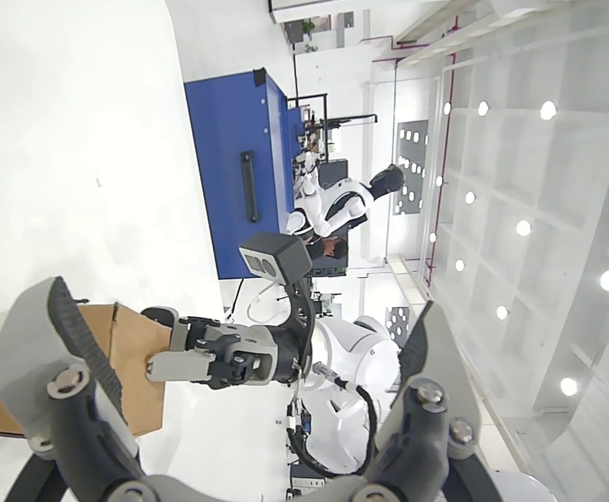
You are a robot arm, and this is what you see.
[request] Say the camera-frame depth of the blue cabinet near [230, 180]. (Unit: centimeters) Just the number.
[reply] 66.3
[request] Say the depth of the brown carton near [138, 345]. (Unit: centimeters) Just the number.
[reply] 22.3
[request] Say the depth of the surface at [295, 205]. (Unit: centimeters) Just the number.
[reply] 249.0
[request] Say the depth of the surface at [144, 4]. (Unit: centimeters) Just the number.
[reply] 42.3
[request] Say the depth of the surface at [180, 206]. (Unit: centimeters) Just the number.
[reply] 49.6
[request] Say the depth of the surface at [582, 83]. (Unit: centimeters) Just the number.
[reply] 478.5
